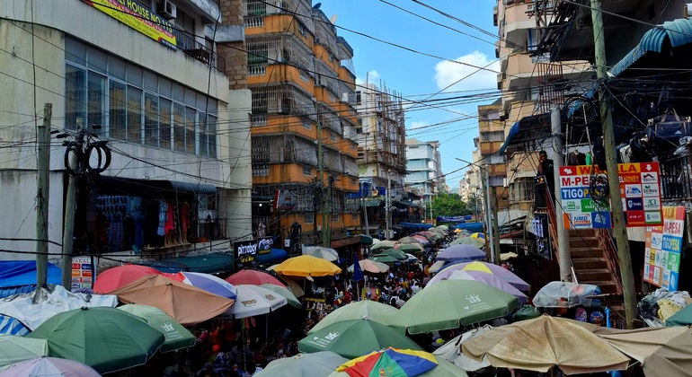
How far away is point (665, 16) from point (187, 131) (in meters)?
16.9

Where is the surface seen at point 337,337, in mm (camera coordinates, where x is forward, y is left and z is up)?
(8531, 148, -2589)

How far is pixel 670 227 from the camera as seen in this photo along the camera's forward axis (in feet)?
32.3

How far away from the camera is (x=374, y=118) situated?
61656 mm

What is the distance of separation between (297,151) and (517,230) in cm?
1390

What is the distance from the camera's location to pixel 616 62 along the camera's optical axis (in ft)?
58.8

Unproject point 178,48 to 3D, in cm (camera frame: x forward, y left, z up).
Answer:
(1939, 659, 550)

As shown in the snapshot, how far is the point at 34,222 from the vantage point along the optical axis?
43.2ft

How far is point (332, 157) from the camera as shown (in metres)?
39.4

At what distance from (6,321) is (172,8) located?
1452 cm

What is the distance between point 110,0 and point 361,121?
151 ft

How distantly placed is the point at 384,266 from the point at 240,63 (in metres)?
12.2

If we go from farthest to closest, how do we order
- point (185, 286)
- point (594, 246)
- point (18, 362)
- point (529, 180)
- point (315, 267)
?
point (529, 180)
point (315, 267)
point (594, 246)
point (185, 286)
point (18, 362)

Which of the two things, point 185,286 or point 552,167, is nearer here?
point 185,286

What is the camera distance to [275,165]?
29.8 metres

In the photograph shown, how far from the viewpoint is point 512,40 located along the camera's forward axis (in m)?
31.6

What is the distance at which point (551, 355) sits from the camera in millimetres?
6500

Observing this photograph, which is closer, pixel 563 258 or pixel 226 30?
pixel 563 258

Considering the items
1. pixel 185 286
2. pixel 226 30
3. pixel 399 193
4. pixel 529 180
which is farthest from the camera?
pixel 399 193

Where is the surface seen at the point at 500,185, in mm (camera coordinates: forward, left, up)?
(57250, -17897, 365)

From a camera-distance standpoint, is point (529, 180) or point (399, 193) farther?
point (399, 193)

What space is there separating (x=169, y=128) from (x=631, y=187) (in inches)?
606

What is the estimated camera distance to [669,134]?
10609 millimetres
